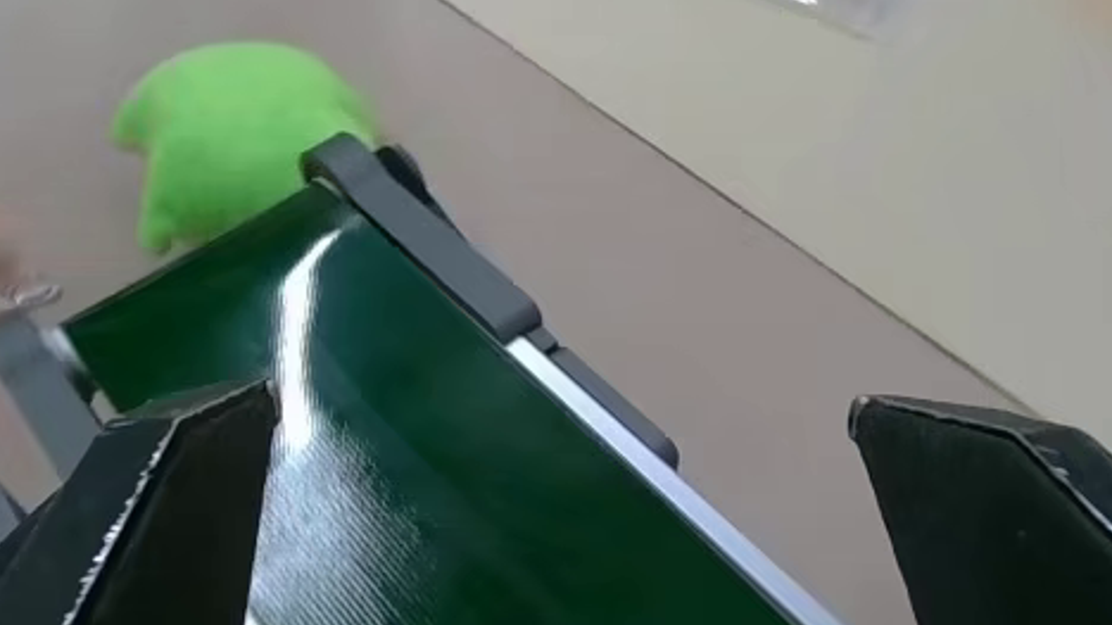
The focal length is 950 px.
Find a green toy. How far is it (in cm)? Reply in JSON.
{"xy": [224, 117], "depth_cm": 30.3}
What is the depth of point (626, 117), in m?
0.365
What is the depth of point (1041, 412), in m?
0.274
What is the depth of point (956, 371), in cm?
28.5
